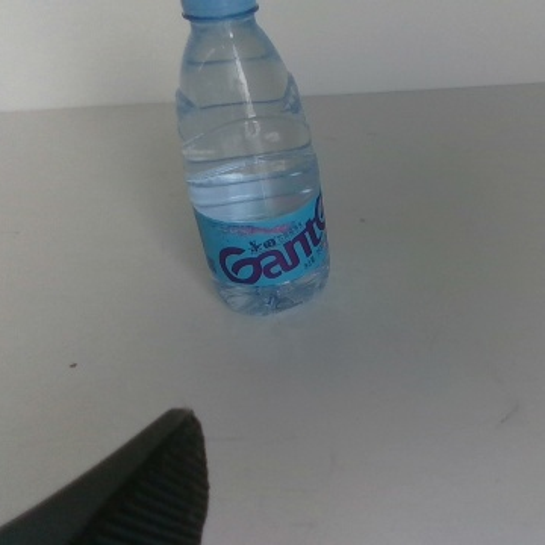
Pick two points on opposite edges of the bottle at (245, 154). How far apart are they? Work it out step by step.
Actual span ≈ 6.1 cm
Opposite edges: (183, 163), (311, 146)
Span in pixels = √((311 - 183)² + (163 - 146)²) = 129 px
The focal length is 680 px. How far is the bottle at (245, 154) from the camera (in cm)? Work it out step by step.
Depth = focal length · actual span / span in pixels = 680 · 6.1 / 129 = 32.2 cm
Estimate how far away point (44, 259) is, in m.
0.426
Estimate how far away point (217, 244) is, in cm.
33.1
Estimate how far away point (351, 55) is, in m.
0.614
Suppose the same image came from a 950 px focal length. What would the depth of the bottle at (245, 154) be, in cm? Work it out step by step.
Depth = focal length · actual span / span in pixels = 950 · 6.1 / 129 = 44.9 cm
